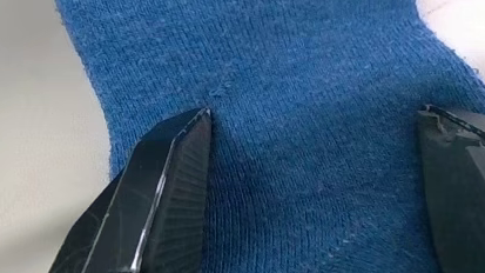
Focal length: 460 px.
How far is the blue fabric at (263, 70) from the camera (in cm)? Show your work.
Real span: about 7.6 cm
Edge pixels: (108, 122), (419, 19)
Span in the image = sqrt((419 - 108)^2 + (122 - 19)^2) = 328 px
Depth = focal length * real span / span in the image = 460 * 7.6 / 328 = 10.7 cm
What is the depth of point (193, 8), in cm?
10.6
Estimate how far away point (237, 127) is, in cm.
9.8
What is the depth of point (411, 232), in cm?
9.0
